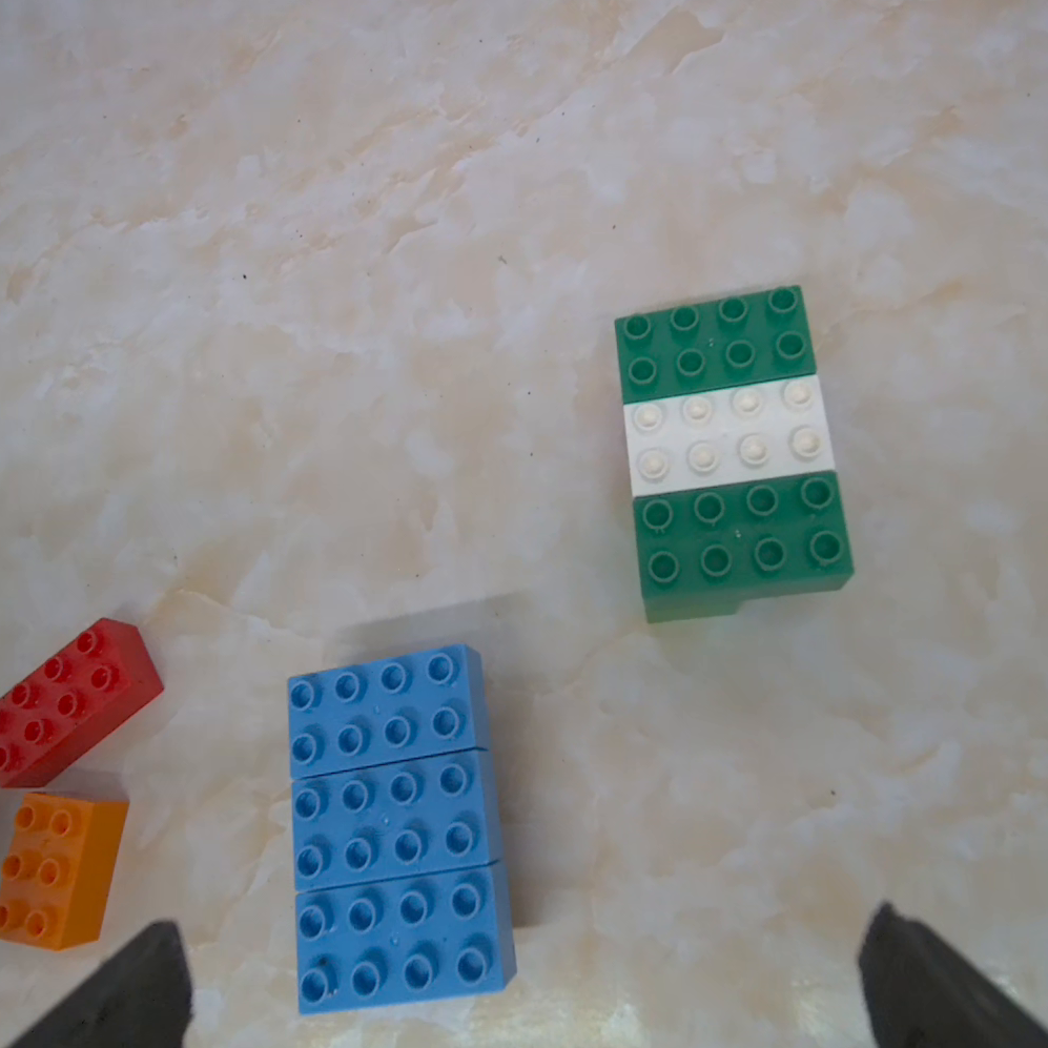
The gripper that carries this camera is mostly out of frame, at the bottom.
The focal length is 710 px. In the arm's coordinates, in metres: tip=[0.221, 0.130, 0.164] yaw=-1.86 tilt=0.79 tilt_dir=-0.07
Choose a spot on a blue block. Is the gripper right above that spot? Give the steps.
Blue block: pixel (412, 940)
Spot straight below the gripper: (633, 883)
Gap right in the picture ≈ -0.063 m
Gap up in the picture ≈ -0.013 m
Picture right, in the arm's axes = (cos(yaw), sin(yaw)) = (cos(-1.86), sin(-1.86)) = (-0.285, -0.958)
Picture up, in the arm's axes = (-sin(yaw), cos(yaw)) = (0.958, -0.285)
Move = gap right × picture right + gap up × picture up = -0.063 × (-0.285, -0.958) + (-0.013) × (0.958, -0.285) = (0.006, 0.064) m
Goal = tip + move = (0.221, 0.130) + (0.006, 0.064) = (0.227, 0.194) m
Length of the move = √(0.006² + 0.064²) = 0.064 m
Lined up (within 0.02 m)? 0.064 ≥ 0.02, so no
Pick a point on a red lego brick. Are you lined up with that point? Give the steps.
Red lego brick: pixel (83, 694)
Spot straight below the gripper: (633, 883)
Gap right in the picture ≈ -0.213 m
Gap up in the picture ≈ 0.061 m
Picture right, in the arm's axes = (cos(yaw), sin(yaw)) = (cos(-1.86), sin(-1.86)) = (-0.285, -0.958)
Picture up, in the arm's axes = (-sin(yaw), cos(yaw)) = (0.958, -0.285)
Move = gap right × picture right + gap up × picture up = -0.213 × (-0.285, -0.958) + 0.061 × (0.958, -0.285) = (0.119, 0.187) m
Goal = tip + move = (0.221, 0.130) + (0.119, 0.187) = (0.340, 0.317) m
Length of the move = √(0.119² + 0.187²) = 0.222 m
Lined up (within 0.02 m)? 0.222 ≥ 0.02, so no
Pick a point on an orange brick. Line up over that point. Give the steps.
Orange brick: pixel (47, 913)
Spot straight below the gripper: (633, 883)
Gap right in the picture ≈ -0.208 m
Gap up in the picture ≈ -0.014 m
Picture right, in the arm's axes = (cos(yaw), sin(yaw)) = (cos(-1.86), sin(-1.86)) = (-0.285, -0.958)
Picture up, in the arm's axes = (-sin(yaw), cos(yaw)) = (0.958, -0.285)
Move = gap right × picture right + gap up × picture up = -0.208 × (-0.285, -0.958) + (-0.014) × (0.958, -0.285) = (0.046, 0.203) m
Goal = tip + move = (0.221, 0.130) + (0.046, 0.203) = (0.267, 0.333) m
Length of the move = √(0.046² + 0.203²) = 0.208 m
Lined up already (within 0.02 m)? 0.208 ≥ 0.02, so no
